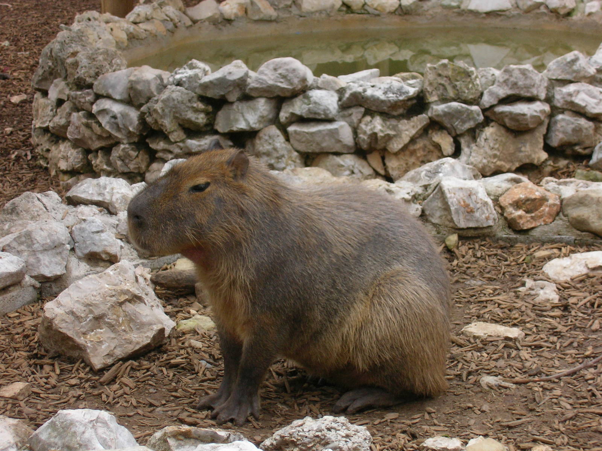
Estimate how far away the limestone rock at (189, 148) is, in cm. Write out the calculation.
Endpoints: (148, 143), (232, 145)
Physical size ≈ 31.9 cm
Apparent size = √((232 - 148)² + (145 - 143)²) = 84 px
Focal length ≈ 1820 px
Distance = focal length · physical size / apparent size = 1820 · 31.9 / 84 = 691.2 cm
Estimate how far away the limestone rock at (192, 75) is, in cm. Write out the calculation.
Endpoints: (168, 83), (210, 68)
Physical size ≈ 16.9 cm
Apparent size = √((210 - 168)² + (83 - 68)²) = 45 px
Distance = focal length · physical size / apparent size = 1820 · 16.9 / 45 = 683.5 cm
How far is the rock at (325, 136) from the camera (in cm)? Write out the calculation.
Endpoints: (289, 136), (353, 136)
Physical size ≈ 23.9 cm
Apparent size = 353 - 289 = 64 px
Distance = focal length · physical size / apparent size = 1820 · 23.9 / 64 = 679.7 cm
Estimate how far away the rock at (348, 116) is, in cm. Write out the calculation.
Endpoints: (363, 107), (352, 128)
Physical size ≈ 10.2 cm
Apparent size = √((363 - 352)² + (128 - 107)²) = 24 px
Distance = focal length · physical size / apparent size = 1820 · 10.2 / 24 = 773.5 cm
